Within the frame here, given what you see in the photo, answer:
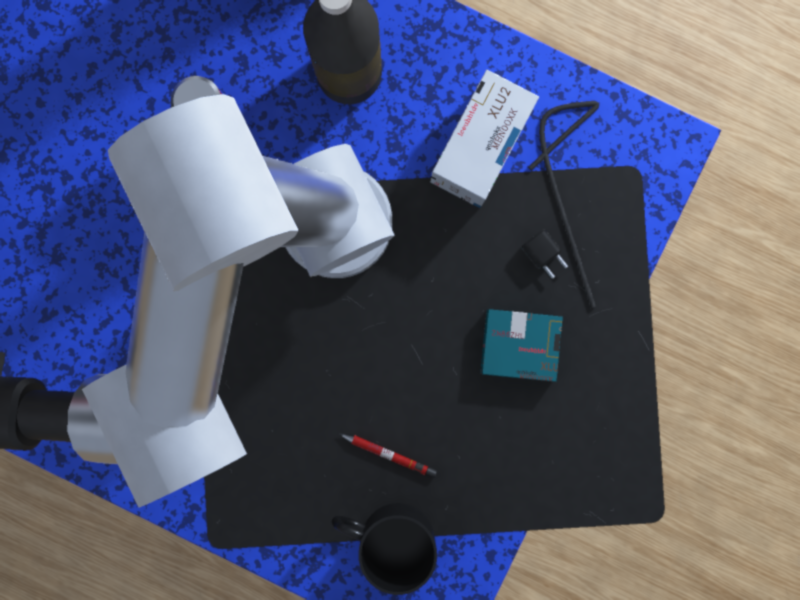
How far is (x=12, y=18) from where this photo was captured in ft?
4.342

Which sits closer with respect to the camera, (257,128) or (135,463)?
(135,463)

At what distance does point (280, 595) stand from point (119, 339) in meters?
0.928

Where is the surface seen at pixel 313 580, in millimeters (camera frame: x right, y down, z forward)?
(-98, 319, 1300)

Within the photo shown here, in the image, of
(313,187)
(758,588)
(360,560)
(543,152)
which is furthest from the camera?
(758,588)

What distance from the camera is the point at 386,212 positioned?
1.280 metres

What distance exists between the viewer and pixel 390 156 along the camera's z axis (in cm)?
131.8

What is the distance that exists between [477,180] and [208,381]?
18.37 inches

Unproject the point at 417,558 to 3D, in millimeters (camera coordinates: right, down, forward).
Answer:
(20, 293, 1297)

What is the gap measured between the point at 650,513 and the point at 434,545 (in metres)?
0.266

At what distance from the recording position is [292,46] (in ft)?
4.339

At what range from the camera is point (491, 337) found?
1.282 m

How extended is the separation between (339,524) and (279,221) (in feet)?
1.761

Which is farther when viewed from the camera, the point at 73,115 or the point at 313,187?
the point at 73,115

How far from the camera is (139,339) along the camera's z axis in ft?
2.795

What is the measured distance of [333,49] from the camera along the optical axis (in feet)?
3.648

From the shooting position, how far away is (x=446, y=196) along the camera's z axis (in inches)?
51.81

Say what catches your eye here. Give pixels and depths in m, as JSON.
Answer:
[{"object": "bottle", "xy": [344, 48], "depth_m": 1.110}, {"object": "pen", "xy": [390, 455], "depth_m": 1.295}]
